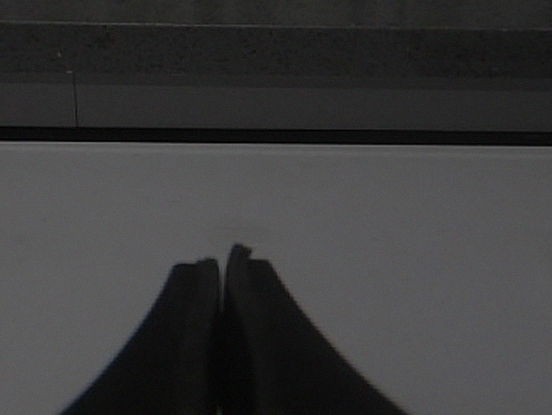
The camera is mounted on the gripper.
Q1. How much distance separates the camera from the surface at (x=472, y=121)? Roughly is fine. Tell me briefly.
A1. 24 inches.

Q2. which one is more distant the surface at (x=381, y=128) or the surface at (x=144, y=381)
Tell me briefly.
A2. I'd go with the surface at (x=381, y=128).

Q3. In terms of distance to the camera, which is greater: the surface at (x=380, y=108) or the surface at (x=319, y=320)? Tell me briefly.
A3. It's the surface at (x=380, y=108).

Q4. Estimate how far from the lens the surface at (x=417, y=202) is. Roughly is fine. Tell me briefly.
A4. About 21 inches.

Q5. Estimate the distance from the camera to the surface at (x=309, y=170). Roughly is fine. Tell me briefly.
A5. The camera is 22 inches from the surface at (x=309, y=170).

